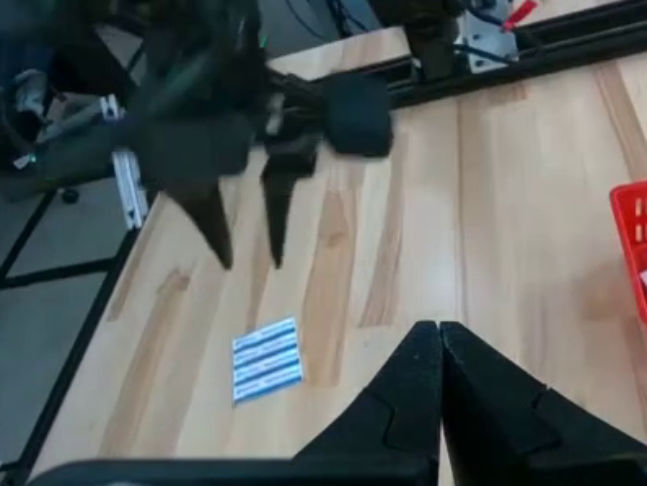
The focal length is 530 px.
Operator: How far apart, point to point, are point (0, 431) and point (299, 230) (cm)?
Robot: 170.4 cm
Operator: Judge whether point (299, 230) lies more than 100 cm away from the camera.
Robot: No
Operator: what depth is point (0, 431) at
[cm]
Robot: 179.1 cm
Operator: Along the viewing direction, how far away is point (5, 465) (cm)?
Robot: 47.6 cm
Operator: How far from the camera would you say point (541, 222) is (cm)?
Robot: 42.1 cm
